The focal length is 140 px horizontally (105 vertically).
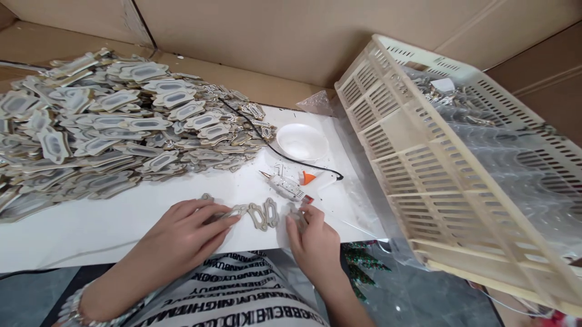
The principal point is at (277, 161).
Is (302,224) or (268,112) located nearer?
(302,224)

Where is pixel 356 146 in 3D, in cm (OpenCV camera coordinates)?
(21.7, -5.5, 39.2)

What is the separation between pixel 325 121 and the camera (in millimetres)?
412

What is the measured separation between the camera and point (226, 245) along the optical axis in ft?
0.705

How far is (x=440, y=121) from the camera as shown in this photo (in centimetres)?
19.7

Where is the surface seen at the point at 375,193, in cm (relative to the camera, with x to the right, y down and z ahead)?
(23.0, 9.8, 33.8)

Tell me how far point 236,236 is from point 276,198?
0.101 m

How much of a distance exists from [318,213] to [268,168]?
5.67 inches

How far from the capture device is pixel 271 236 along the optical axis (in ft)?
0.763

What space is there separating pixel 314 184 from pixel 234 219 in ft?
0.529

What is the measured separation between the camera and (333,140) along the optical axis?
383 mm

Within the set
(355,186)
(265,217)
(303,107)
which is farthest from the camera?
(303,107)

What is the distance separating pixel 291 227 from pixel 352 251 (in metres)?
1.073

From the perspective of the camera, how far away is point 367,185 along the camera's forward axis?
34.2 cm

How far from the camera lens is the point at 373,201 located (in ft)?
1.065

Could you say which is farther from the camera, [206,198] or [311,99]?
[311,99]

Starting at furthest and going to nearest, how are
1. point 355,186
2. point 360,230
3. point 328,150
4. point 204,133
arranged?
point 328,150
point 355,186
point 360,230
point 204,133

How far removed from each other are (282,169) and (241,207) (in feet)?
0.403

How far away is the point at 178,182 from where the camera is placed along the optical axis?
0.240m

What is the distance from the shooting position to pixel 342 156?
0.366 m

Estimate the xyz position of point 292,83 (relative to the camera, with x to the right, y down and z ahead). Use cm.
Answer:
(4.6, -33.0, 45.2)

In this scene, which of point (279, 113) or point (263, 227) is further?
point (279, 113)

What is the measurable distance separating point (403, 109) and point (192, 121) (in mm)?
339
